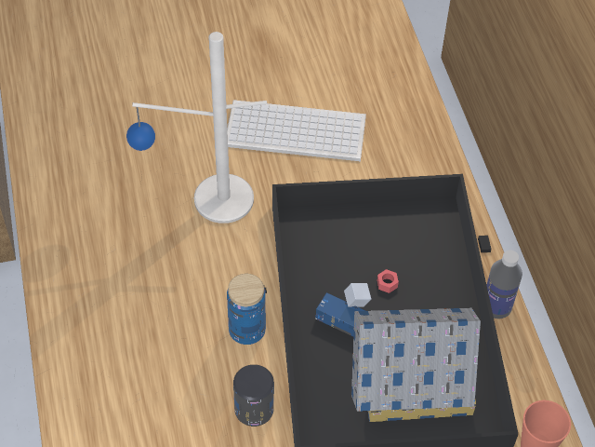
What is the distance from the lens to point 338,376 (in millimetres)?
2305

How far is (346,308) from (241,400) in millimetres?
307

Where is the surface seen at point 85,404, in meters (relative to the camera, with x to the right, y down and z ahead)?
(-0.398, 0.341, 2.262)

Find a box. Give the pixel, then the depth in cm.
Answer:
(415, 358), 213.6 cm

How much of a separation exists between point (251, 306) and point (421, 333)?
329mm

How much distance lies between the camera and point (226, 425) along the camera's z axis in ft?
7.358

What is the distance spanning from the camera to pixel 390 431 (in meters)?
2.238

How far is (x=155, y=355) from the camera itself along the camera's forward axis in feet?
7.638

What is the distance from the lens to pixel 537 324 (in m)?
3.136

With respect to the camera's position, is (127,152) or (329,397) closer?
(329,397)

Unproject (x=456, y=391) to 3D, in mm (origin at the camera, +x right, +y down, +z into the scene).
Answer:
(288, 303, 2166)

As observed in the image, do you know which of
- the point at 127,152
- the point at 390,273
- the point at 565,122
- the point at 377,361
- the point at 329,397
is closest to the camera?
the point at 377,361

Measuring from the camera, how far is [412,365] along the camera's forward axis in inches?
84.23

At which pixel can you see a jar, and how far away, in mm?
(246, 308), 2237 mm

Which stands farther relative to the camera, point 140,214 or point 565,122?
point 565,122

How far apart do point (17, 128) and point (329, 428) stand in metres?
0.996

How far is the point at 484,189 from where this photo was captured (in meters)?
3.397

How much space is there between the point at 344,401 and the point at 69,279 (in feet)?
2.013

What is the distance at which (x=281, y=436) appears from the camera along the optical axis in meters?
2.231
